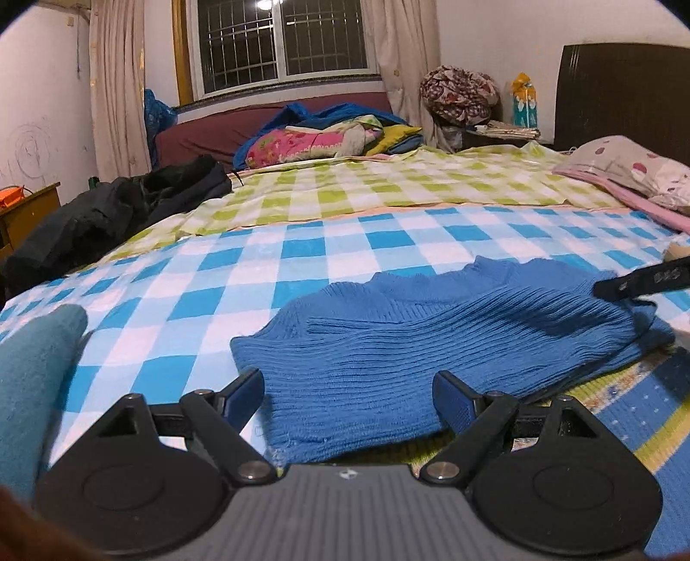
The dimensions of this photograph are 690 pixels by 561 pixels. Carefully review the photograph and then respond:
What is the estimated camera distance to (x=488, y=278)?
28.8 centimetres

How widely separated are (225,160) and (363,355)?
2.001m

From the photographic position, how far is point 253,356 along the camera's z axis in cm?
19.5

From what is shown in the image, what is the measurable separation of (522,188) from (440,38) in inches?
77.37

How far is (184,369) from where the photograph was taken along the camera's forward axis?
0.220m

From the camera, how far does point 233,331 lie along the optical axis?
0.259 meters

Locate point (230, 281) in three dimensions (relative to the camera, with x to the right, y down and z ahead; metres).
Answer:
(-0.130, -0.022, 0.343)

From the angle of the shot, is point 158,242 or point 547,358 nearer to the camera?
point 547,358

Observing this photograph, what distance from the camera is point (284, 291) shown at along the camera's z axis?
1.036 feet

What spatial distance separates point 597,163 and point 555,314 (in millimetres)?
862

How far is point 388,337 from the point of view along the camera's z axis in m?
0.203

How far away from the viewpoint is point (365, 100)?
176.7cm

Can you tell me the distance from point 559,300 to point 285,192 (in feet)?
2.010

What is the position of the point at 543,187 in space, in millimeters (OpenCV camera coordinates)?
(461, -269, 625)

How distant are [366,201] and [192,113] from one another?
1.985 m

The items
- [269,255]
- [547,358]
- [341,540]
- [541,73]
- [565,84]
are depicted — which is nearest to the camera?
[341,540]

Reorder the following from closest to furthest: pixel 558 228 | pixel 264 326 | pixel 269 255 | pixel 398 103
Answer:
1. pixel 264 326
2. pixel 269 255
3. pixel 558 228
4. pixel 398 103

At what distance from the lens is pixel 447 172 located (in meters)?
0.774

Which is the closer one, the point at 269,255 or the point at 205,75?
the point at 269,255

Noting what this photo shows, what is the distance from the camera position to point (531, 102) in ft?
4.517

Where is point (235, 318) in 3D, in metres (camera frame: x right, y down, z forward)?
(-0.100, 0.016, 0.277)

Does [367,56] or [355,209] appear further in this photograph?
[367,56]

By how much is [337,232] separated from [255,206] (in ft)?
0.815
